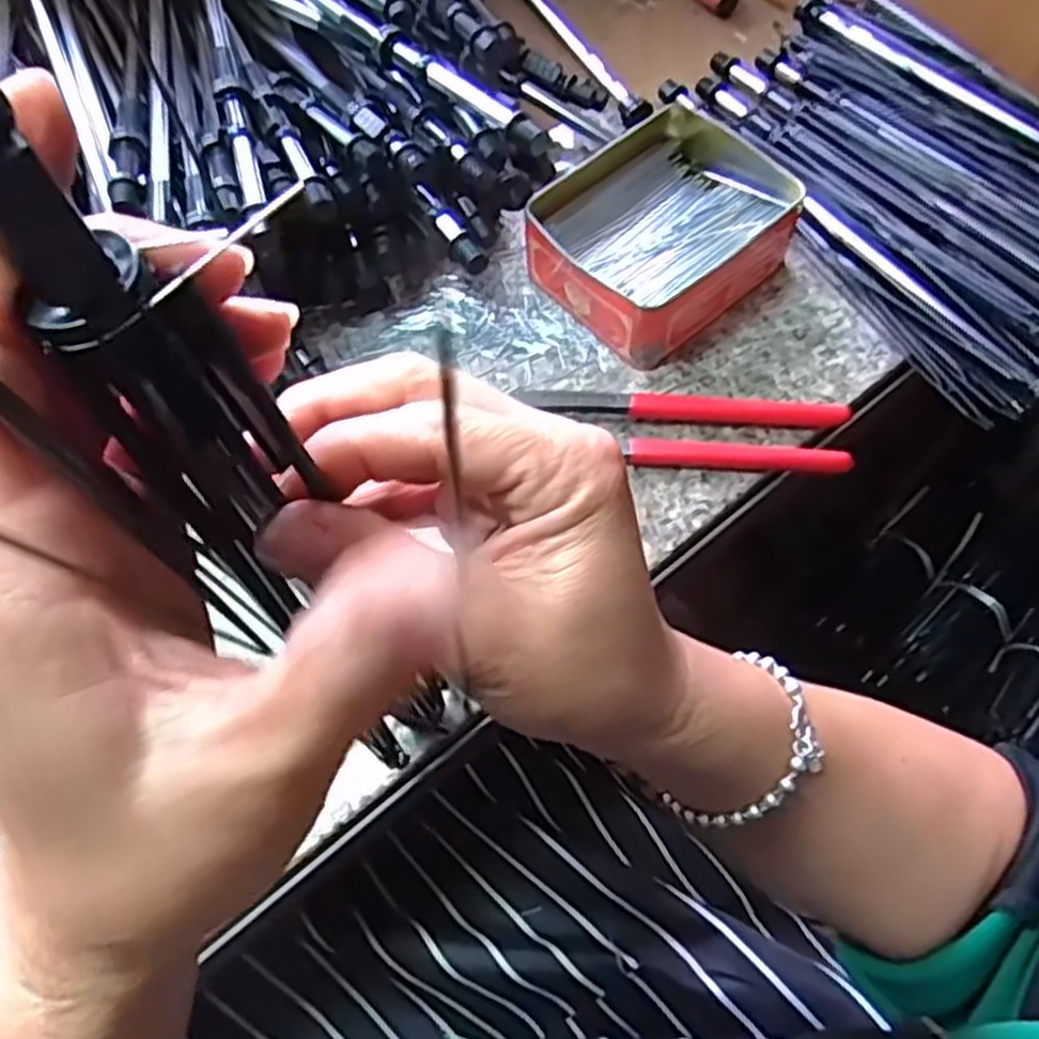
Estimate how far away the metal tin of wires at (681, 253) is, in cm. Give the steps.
Endpoints: (560, 306), (759, 148)
Actual size ≈ 13.6 cm
Size in pixels = √((759 - 560)² + (306 - 148)²) = 254 px
Focal length ≈ 830 px
Depth = focal length × actual size / size in pixels = 830 × 13.6 / 254 = 44.4 cm
